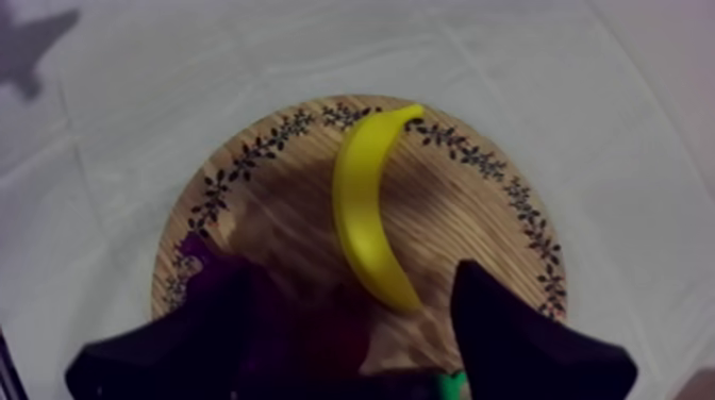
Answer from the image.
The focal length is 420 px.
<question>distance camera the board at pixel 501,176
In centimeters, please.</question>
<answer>Approx. 30.9 centimeters</answer>
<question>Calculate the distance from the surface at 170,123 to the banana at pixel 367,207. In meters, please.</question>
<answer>Approx. 0.169 meters</answer>
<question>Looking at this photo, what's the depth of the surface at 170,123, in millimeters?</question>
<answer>Approx. 293 millimeters</answer>
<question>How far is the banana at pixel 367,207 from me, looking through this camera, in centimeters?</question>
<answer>Approx. 26.5 centimeters</answer>
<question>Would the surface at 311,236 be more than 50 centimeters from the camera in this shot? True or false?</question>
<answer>False</answer>
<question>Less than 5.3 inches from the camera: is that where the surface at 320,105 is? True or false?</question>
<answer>False</answer>
